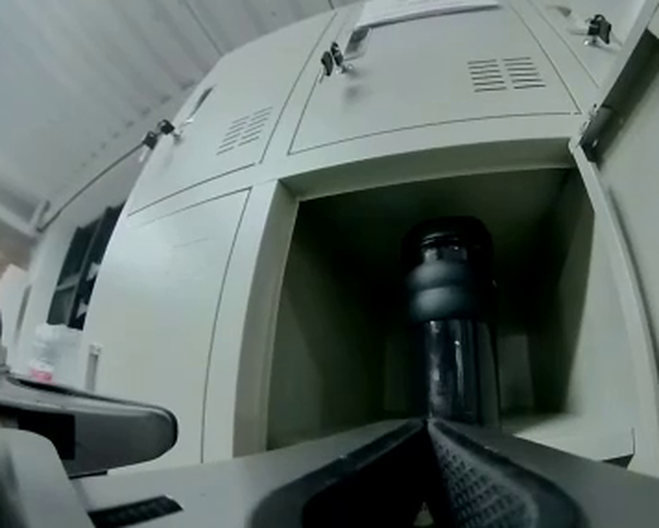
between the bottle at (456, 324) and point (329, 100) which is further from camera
Point (329, 100) sits farther back.
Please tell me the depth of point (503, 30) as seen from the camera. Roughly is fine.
Somewhere near 24 centimetres.
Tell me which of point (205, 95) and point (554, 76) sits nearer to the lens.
Point (554, 76) sits closer.
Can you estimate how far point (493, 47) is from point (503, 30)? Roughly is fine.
Just about 5 centimetres.
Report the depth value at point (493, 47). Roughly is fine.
I'd estimate 23 centimetres.
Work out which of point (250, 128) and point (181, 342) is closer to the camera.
Point (181, 342) is closest.
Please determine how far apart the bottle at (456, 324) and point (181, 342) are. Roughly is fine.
~22 centimetres
